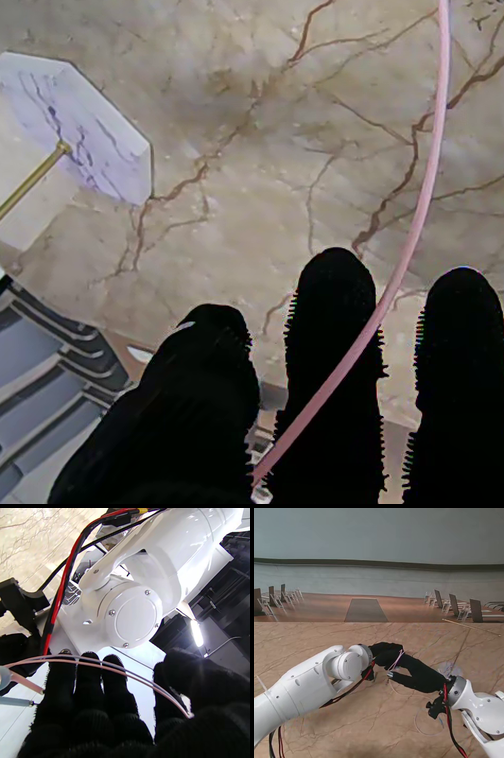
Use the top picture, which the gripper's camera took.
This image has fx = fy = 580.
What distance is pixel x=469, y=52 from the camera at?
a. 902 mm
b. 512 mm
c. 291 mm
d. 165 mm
d. 165 mm
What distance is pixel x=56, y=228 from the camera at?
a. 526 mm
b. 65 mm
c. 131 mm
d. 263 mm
a. 526 mm
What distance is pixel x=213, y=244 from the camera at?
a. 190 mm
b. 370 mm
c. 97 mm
b. 370 mm
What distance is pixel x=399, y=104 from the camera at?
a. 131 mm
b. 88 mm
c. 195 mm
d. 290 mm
c. 195 mm
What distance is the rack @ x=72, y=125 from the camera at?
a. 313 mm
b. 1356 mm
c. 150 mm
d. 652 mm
a. 313 mm
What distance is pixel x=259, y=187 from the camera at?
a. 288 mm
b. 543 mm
a. 288 mm
